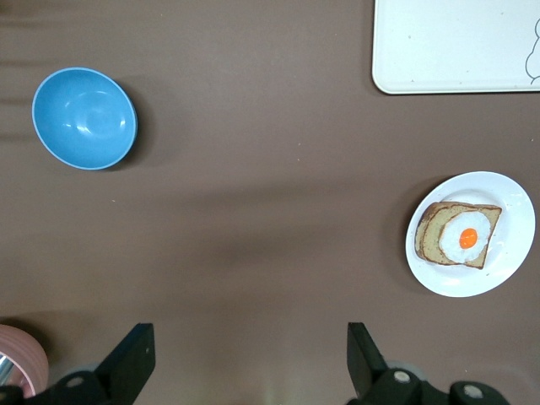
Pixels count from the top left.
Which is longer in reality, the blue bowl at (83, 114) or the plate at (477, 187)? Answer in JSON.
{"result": "plate"}
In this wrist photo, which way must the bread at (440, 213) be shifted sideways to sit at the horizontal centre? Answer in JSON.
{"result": "left"}
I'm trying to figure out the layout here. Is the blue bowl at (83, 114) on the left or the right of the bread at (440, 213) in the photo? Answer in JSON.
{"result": "left"}
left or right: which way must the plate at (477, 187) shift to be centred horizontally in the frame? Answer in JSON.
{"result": "left"}
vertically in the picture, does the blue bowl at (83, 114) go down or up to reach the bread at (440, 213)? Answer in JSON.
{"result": "down"}
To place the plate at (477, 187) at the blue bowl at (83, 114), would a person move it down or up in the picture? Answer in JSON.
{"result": "up"}
